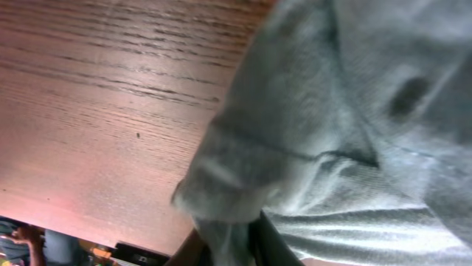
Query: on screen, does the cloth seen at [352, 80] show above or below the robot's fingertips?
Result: above
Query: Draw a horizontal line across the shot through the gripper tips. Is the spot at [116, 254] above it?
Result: no
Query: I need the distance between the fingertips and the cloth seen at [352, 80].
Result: 0.066 m
